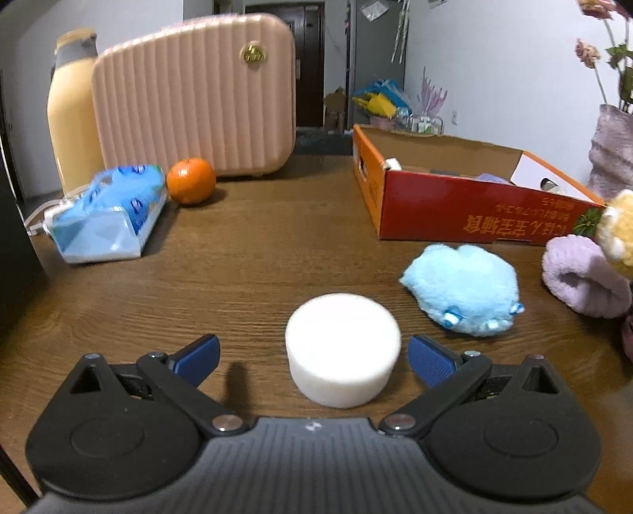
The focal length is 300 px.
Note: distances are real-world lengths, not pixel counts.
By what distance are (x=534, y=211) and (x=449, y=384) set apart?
0.27 m

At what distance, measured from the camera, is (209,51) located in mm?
280

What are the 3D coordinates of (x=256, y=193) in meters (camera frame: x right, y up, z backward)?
(-0.074, 0.089, -0.361)

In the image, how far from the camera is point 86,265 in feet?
0.78

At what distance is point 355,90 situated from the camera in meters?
2.46

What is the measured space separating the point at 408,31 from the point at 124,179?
2.98 meters

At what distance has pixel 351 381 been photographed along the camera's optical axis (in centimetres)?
12.3

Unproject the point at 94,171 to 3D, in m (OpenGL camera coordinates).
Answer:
(-0.375, 0.158, -0.382)

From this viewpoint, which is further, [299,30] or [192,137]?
[299,30]

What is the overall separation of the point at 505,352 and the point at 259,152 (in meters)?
0.36

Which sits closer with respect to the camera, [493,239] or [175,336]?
[175,336]

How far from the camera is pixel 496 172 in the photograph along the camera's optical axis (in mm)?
447

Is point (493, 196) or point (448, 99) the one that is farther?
point (448, 99)

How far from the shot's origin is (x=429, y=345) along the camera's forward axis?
119mm

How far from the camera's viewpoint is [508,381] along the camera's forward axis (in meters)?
0.08

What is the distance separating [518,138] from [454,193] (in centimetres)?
114.1

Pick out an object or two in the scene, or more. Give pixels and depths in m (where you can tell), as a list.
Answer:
- white foam cylinder (342, 348): 0.136 m
- box (467, 214): 0.252 m
- pink ribbed case (194, 95): 0.314 m
- cream flask (73, 111)
- blue plush (465, 295): 0.166 m
- blue tissue pack (107, 214): 0.216 m

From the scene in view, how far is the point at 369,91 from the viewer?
2.31m
